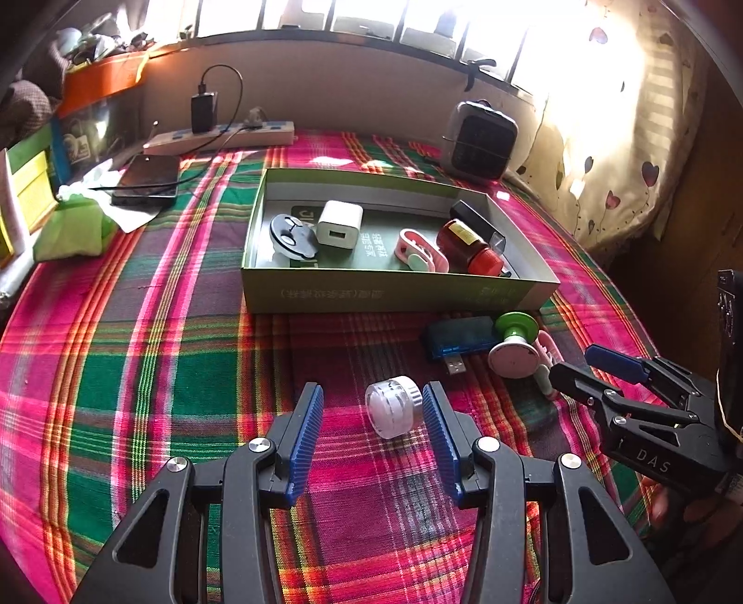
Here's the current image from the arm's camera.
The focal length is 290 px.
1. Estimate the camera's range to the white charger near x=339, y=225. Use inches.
8.1 in
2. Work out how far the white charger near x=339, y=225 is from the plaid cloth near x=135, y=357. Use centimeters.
16.7 cm
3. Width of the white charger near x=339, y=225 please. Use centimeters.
3.1 cm
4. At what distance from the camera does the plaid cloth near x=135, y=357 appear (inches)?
4.9 in
